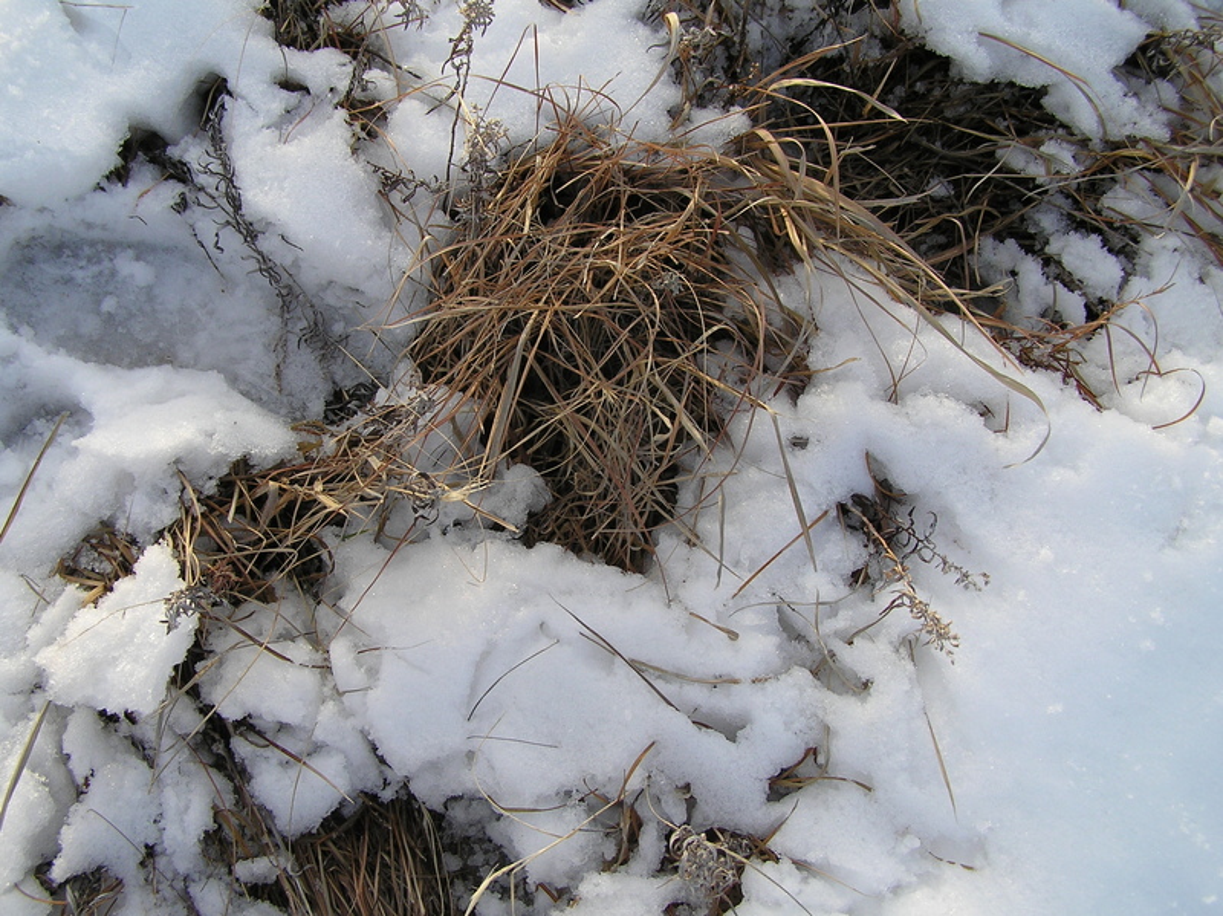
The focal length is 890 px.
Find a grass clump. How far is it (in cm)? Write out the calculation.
Position in the image: (604, 328)
Opposite edges: (577, 551), (629, 144)
Span in pixels = √((629 - 577)² + (551 - 144)²) = 410 px
Physical span ≈ 26.0 cm
Depth = focal length × physical span / span in pixels = 890 × 26.0 / 410 = 56.4 cm
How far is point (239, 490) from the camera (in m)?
0.563
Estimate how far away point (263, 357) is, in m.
0.604
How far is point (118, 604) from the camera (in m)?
0.536
